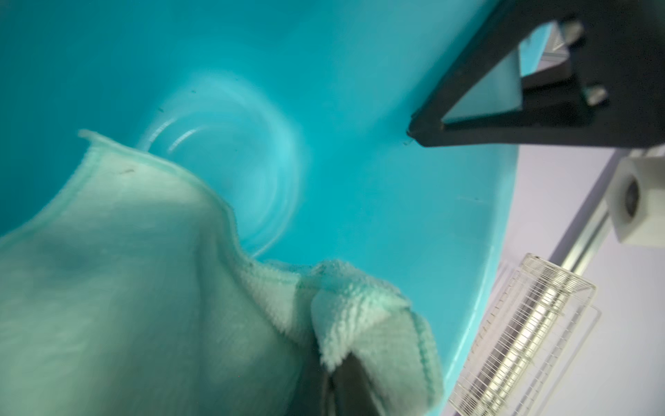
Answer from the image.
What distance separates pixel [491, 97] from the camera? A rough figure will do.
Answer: approx. 0.09 m
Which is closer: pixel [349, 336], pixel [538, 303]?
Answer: pixel [349, 336]
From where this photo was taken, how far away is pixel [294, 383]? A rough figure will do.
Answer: approx. 0.08 m
